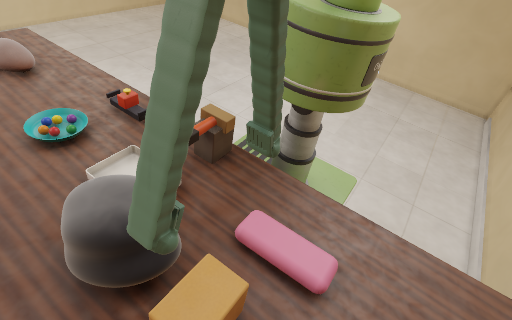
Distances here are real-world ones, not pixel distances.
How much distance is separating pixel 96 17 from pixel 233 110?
256.7 centimetres

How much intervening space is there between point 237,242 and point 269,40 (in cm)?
50.2

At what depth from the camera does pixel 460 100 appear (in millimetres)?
3305

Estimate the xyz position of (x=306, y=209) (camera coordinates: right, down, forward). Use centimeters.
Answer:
(12.7, 12.4, 75.4)

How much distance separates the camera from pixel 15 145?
77.1 cm

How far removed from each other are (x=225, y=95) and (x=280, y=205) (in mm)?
2214

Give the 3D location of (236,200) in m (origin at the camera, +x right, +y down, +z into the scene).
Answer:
(-0.048, 0.100, 0.742)

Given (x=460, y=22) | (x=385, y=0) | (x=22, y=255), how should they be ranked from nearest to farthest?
(x=22, y=255) → (x=460, y=22) → (x=385, y=0)

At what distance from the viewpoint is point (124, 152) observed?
78.4 centimetres

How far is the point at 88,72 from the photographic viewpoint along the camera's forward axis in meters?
1.10

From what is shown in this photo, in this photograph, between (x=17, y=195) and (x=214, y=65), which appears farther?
(x=214, y=65)

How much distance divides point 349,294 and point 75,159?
2.361 feet

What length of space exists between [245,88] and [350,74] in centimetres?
225.4

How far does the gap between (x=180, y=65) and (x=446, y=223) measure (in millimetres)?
2281

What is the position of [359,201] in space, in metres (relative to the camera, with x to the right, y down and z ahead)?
(0.695, 0.279, 2.018)

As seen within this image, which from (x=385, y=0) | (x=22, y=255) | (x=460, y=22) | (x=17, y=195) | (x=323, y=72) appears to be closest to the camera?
(x=22, y=255)

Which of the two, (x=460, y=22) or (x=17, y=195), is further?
(x=460, y=22)

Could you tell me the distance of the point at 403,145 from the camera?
8.597ft

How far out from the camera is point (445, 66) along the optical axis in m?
3.23

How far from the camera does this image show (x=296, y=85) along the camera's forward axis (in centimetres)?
85.0

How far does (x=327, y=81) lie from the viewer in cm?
81.4

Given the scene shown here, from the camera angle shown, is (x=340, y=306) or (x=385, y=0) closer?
(x=340, y=306)

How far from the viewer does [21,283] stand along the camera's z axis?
0.53 m
